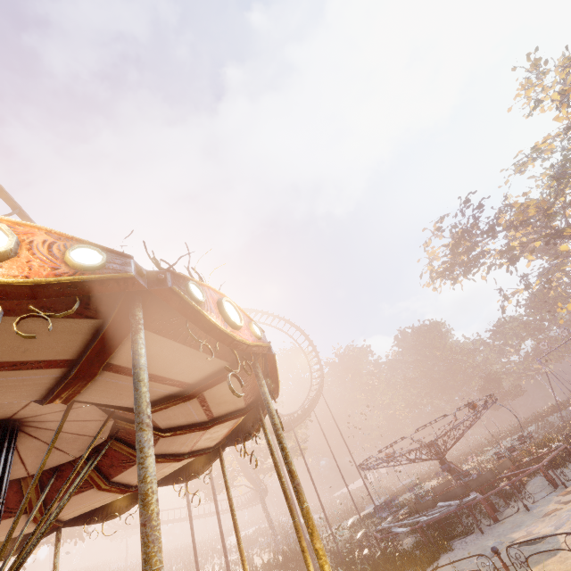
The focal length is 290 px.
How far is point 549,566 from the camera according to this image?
6.89 meters

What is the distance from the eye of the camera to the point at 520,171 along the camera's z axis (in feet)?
116

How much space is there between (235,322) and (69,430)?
3.81 metres

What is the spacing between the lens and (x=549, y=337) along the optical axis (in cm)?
6009

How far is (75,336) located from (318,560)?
2.95 metres

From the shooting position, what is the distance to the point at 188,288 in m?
2.64

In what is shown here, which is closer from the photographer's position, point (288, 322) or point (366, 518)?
point (366, 518)

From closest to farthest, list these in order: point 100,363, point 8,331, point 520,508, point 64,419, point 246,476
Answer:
point 8,331 < point 100,363 < point 64,419 < point 520,508 < point 246,476

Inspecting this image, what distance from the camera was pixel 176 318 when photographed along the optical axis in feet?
9.45

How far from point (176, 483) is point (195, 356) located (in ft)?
17.1

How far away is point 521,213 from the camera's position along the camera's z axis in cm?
3312

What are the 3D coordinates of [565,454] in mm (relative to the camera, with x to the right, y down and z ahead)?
(15690, 9484, 16016)

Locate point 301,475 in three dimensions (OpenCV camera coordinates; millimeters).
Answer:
(4115, 50206, 75250)

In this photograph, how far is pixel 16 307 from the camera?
2.07 meters

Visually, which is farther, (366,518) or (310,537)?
(366,518)

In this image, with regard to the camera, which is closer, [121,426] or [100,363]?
[100,363]

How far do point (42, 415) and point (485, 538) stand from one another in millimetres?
14976

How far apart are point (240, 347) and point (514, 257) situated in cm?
4492

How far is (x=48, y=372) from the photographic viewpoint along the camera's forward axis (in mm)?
2572

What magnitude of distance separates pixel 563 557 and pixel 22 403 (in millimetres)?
11818

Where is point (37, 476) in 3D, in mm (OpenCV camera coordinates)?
(-2912, 2243, 3346)

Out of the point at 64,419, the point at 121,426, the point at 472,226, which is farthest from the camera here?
the point at 472,226

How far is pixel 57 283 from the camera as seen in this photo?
73.4 inches
